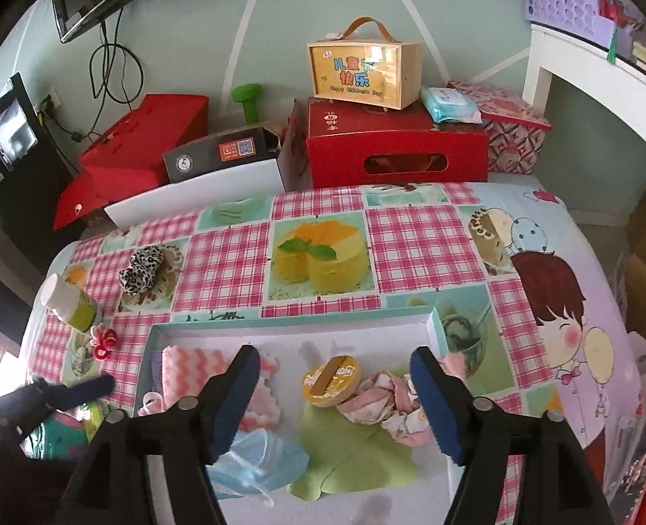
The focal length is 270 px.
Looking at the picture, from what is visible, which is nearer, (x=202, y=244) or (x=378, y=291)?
(x=378, y=291)

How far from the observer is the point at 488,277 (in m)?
0.257

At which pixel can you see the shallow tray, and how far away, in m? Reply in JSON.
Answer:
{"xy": [433, 319], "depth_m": 0.219}

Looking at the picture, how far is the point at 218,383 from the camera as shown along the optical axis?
8.2 cm

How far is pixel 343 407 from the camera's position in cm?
18.5

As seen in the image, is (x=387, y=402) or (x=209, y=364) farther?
(x=209, y=364)

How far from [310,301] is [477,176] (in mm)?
387

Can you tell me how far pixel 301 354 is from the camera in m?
0.238

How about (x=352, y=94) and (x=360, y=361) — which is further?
(x=352, y=94)

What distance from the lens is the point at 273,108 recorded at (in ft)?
1.936

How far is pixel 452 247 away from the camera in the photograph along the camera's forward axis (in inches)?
11.41

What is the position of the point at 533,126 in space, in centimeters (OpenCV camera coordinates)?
(42.9, -29.2, 38.0)

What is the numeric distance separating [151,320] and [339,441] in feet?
0.863

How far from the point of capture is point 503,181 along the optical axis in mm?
467

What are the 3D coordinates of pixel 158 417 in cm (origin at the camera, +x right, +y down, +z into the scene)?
(-5.4, 4.9, 6.5)

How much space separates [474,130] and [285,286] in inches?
16.62

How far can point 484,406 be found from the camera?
6.6 cm

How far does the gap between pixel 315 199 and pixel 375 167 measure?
139 mm

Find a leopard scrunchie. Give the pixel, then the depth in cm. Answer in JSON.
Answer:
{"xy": [143, 268], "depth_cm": 28.9}
